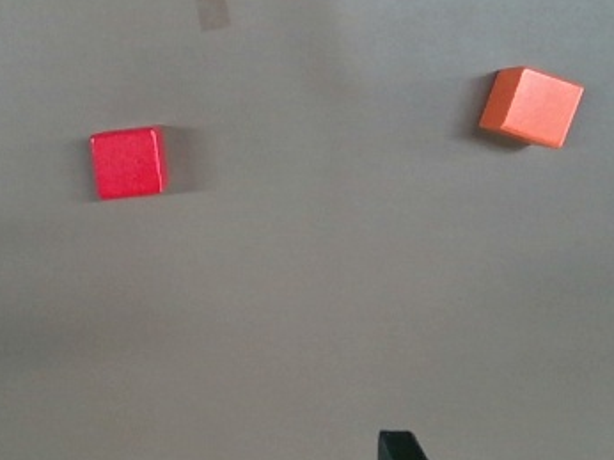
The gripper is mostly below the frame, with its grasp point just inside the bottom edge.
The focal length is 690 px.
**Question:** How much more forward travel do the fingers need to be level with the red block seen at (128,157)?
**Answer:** Estimated 0.361 m.

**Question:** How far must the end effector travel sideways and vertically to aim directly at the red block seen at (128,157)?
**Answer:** 0.061 m to the left and 0.053 m up, then it's aligned.

